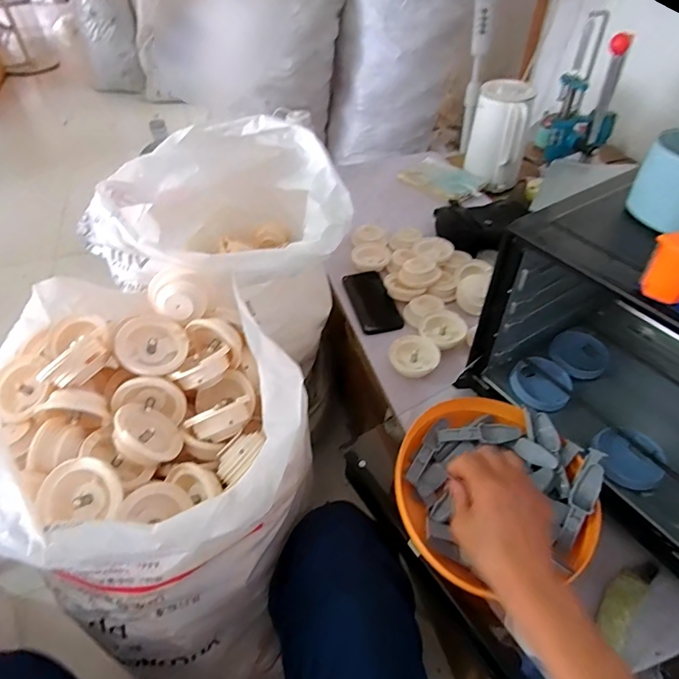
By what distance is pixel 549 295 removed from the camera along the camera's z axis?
2.073 ft

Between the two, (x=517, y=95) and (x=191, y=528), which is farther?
(x=517, y=95)

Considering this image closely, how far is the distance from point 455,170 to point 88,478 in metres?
1.135

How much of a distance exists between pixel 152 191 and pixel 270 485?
0.466 metres

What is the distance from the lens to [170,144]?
2.340ft

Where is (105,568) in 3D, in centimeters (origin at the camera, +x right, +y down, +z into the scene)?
(-21.6, 21.2, 42.4)

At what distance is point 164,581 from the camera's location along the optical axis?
44.0 cm

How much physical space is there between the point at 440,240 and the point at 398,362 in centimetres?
33.0

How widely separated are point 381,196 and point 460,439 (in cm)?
76.3

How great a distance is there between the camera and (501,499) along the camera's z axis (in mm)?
367

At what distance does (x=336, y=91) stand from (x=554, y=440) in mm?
1539

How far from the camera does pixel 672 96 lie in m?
1.152

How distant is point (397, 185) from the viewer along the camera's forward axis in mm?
1195

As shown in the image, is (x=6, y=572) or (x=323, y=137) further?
(x=323, y=137)

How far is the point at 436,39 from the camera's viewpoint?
5.012 ft

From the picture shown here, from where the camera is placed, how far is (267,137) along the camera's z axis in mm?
761

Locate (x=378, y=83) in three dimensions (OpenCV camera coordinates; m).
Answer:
(0.136, -0.899, 1.566)

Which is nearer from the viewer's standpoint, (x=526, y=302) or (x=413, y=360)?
(x=526, y=302)

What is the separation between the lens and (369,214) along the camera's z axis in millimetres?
1062

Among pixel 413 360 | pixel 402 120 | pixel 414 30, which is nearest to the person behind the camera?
pixel 413 360

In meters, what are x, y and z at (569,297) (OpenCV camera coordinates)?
(0.350, -0.065, 0.686)

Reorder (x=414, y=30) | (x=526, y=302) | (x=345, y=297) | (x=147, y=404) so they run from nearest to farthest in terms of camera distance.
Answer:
1. (x=147, y=404)
2. (x=526, y=302)
3. (x=345, y=297)
4. (x=414, y=30)

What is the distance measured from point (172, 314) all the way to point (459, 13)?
1.538 meters
